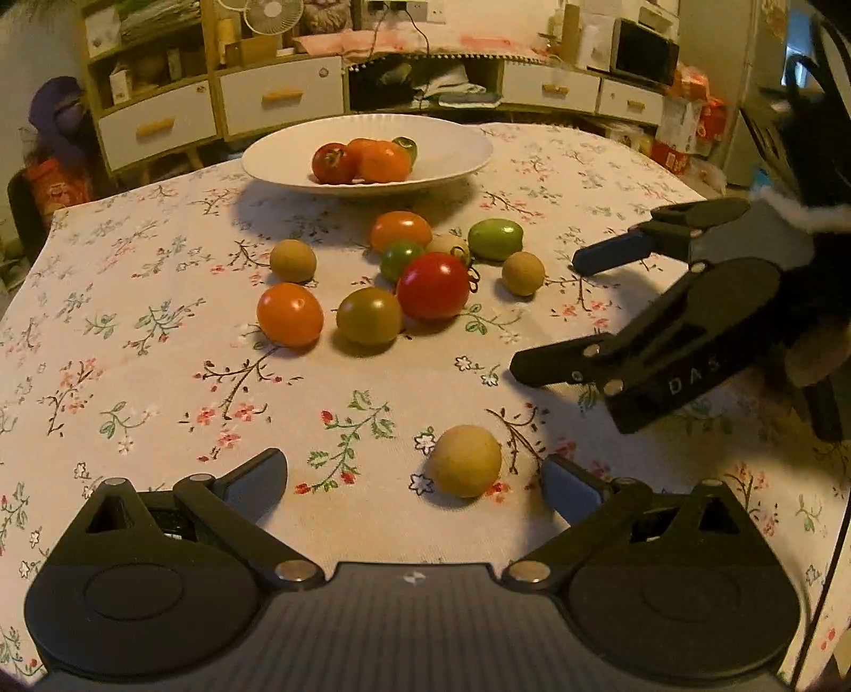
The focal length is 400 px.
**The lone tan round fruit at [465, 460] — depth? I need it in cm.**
Approx. 13.3 centimeters

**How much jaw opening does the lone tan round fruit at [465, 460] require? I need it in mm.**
Approx. 26 millimeters

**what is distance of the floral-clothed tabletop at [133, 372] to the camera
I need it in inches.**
Approx. 7.0 inches

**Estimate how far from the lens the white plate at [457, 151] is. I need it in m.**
Approx. 0.318 meters

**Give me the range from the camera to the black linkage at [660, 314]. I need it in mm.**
Approx. 127 millimeters

